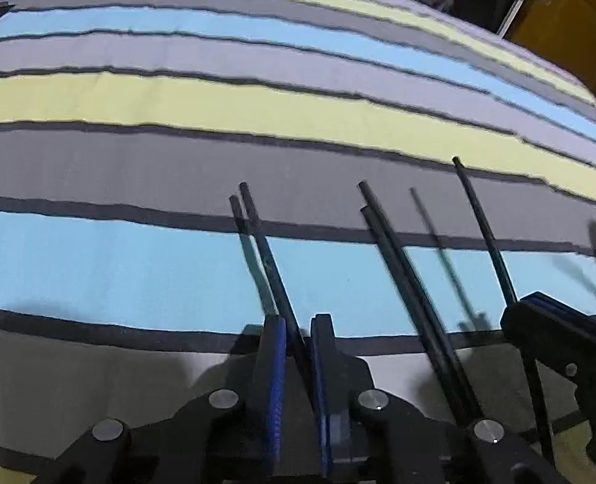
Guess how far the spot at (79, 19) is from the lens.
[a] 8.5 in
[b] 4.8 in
[a] 8.5 in
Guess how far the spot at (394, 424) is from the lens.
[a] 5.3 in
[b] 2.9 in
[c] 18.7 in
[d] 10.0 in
[b] 2.9 in
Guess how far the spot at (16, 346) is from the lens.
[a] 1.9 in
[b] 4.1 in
[b] 4.1 in
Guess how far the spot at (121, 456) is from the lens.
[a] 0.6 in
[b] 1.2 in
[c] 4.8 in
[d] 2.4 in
[d] 2.4 in
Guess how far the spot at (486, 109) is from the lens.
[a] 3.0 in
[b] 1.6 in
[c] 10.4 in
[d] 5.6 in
[c] 10.4 in
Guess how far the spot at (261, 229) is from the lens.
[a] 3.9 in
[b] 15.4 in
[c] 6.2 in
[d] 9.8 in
[c] 6.2 in
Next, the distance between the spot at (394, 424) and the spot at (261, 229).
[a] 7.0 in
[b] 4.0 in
[b] 4.0 in
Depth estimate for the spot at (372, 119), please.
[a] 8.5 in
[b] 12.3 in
[a] 8.5 in
